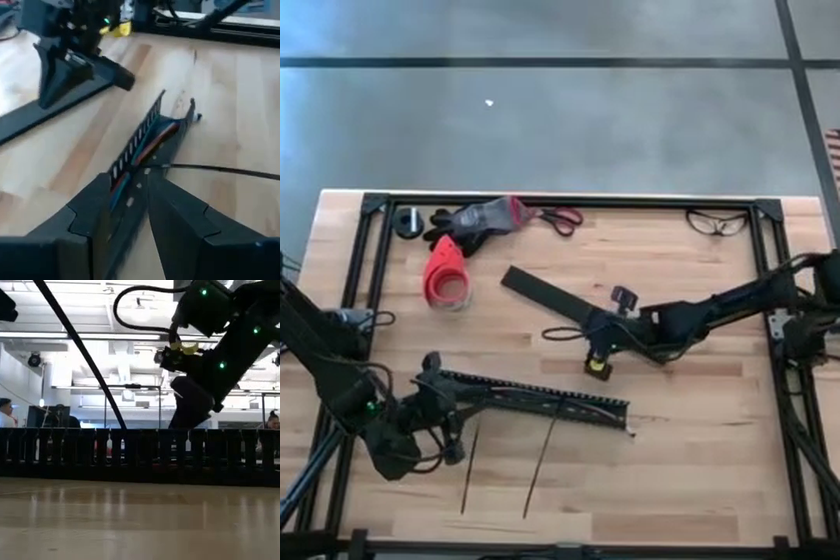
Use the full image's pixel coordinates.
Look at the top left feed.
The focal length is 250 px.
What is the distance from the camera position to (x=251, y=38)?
608 millimetres

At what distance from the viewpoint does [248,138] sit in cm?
38.2

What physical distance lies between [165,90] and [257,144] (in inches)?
6.78

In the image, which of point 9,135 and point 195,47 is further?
point 195,47

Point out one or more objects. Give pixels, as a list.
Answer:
- cables [142, 148]

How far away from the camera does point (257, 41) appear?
0.609 meters

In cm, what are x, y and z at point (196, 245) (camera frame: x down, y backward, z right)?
(2.6, -6.3, 1.3)

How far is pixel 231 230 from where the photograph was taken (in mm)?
64

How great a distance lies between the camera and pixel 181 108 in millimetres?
425

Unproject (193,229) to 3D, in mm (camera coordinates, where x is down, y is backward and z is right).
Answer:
(22, -65, 13)

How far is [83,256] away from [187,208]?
37mm

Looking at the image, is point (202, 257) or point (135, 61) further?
point (135, 61)

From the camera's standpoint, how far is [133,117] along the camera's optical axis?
40.1 centimetres

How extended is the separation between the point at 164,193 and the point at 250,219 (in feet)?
0.784

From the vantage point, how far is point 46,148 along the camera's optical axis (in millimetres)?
339

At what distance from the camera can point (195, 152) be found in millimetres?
354

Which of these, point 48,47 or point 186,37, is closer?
point 48,47

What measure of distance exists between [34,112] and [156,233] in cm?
34.8
